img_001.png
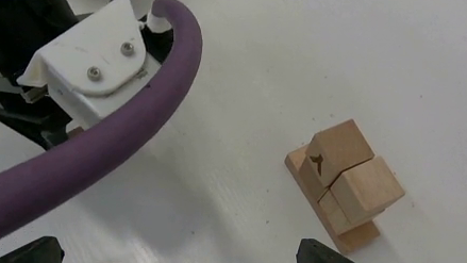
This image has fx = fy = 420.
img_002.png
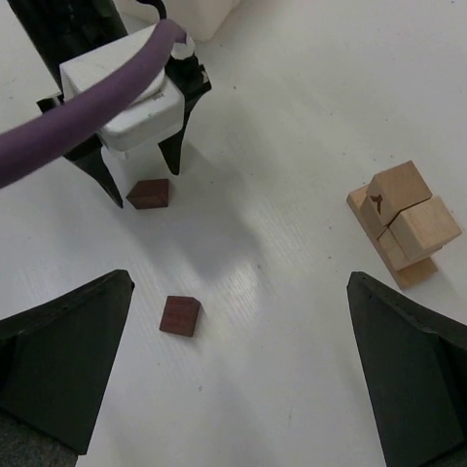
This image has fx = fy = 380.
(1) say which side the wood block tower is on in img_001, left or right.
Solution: right
